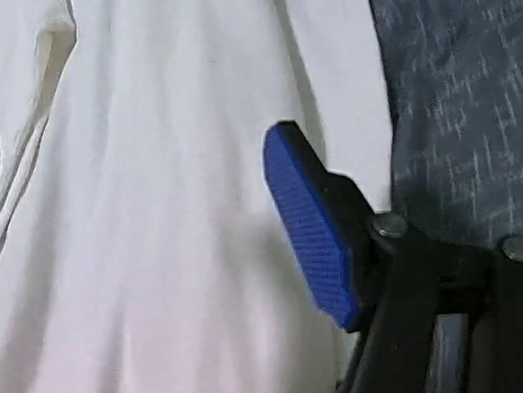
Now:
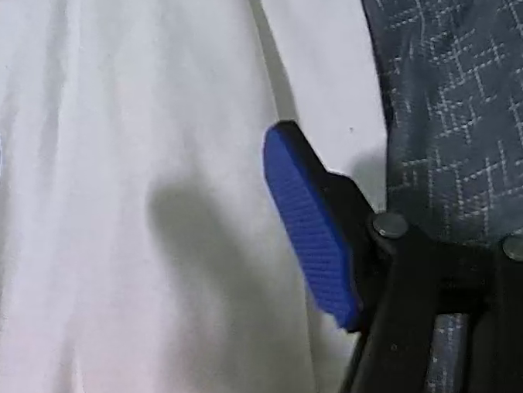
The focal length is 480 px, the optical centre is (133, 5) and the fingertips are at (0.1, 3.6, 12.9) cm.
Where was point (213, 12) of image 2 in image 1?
[249, 30]
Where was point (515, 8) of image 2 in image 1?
[502, 30]
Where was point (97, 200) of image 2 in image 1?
[145, 191]
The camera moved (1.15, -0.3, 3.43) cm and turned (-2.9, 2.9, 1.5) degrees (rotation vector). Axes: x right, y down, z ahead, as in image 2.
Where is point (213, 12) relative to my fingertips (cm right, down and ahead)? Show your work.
In image 1: (249, 30)
Lens distortion: too large to triangulate
Depth ≈ 19.3 cm
Right of the camera = (x - centre x) × depth / focal length = (213 - 133) × 19.3 / 480 = 3.2 cm
Down from the camera = (y - centre y) × depth / focal length = (12 - 5) × 19.3 / 480 = 0.3 cm
Offset = (right, down, depth) - fingertips = (3.2, 0.3, 19.3) - (0.1, 3.6, 12.9) = (3.1, -3.3, 6.4) cm
Between the fingers? no
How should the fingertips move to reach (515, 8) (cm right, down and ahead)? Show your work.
In image 1: (502, 30)
Lens distortion: large, but it mostly cancels out here
Corrected for the turn = (502, 30) rotated by (2.9, -2.9, -1.5) degrees = (465, -4)
Disparity in x = 465 - 515 = -50 px
Pixels from centre = 465 - 133 = 332 px
Depth = (focal length × move right - pixels from centre × move ahead) / disparity = (480 × 1.15 - 332 × 3.43) / (-50) = (552 - 1138.76) / (-50) = -586.76 / (-50) = 11.7 cm
Right of the camera ≈ 12.2 cm
Down from the camera ≈ 0.1 cm
Offset = (right, down, depth) - fingertips = (12.2, 0.1, 11.7) - (0.1, 3.6, 12.9) = (12.1, -3.5, -1.2) cm
Between the fingers? no
